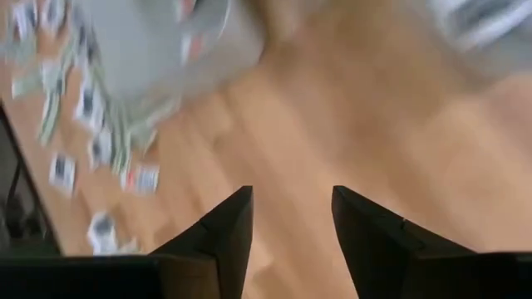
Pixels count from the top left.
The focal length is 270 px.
fingertips—the white packet @ (x=63, y=164) distance? Roughly is fine. about 17 in
